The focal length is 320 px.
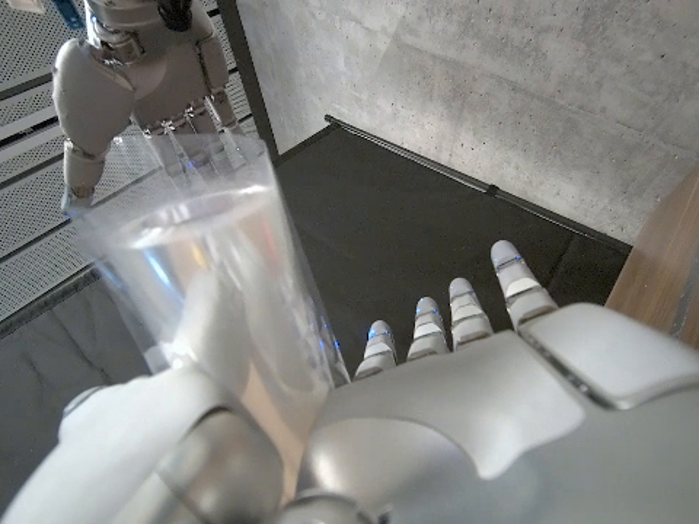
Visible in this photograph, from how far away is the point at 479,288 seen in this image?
2.194ft

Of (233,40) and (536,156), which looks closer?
(536,156)

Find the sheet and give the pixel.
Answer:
(208, 249)

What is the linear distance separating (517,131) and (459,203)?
215 mm

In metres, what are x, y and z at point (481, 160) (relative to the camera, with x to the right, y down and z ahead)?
(0.385, -0.270, 0.925)

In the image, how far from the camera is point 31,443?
0.533 meters

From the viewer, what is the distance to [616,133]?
0.654 m

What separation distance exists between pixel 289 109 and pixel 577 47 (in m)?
1.174

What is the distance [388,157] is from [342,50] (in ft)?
1.283

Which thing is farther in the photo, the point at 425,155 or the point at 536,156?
the point at 425,155

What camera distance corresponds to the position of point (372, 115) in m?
1.152

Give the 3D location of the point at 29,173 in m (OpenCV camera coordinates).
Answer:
(-1.060, -0.268, 1.156)

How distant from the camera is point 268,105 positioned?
1.627 metres

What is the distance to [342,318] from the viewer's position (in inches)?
25.35

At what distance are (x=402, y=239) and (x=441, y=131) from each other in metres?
0.406

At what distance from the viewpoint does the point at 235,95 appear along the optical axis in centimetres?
153.0

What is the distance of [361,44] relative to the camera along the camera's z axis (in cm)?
101.6

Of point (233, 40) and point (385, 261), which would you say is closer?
point (385, 261)
